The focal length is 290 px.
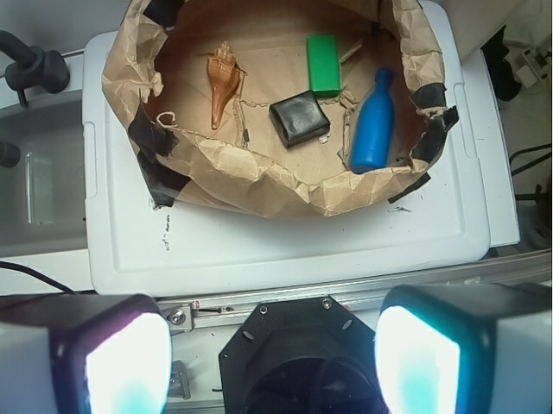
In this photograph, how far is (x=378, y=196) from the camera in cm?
18.1

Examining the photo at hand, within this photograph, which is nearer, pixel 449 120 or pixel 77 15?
pixel 449 120

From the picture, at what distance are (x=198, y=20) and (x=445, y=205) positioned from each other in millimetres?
322

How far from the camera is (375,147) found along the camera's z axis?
0.260 meters

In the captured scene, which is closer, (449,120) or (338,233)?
(449,120)

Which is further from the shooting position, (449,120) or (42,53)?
(42,53)

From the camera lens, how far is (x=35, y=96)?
316mm

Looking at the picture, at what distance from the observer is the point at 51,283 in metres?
0.290

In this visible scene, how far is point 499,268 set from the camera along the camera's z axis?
0.916ft

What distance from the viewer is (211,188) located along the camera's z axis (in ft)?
0.628

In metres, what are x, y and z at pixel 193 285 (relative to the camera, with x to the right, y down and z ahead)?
(-0.069, 0.075, 0.286)

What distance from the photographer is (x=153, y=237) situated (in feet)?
0.958

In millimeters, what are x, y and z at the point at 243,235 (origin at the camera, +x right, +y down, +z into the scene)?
(-20, 24, 288)

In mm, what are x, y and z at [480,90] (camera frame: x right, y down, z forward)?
(240, -134, 292)

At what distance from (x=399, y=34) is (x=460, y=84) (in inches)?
5.54

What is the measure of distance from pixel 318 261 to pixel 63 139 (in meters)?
0.314

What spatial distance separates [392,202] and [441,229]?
0.059 metres

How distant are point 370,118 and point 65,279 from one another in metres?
0.356

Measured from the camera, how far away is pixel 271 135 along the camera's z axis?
0.296 m

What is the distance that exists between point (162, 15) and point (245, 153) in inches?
5.47

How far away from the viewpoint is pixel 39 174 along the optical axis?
311mm
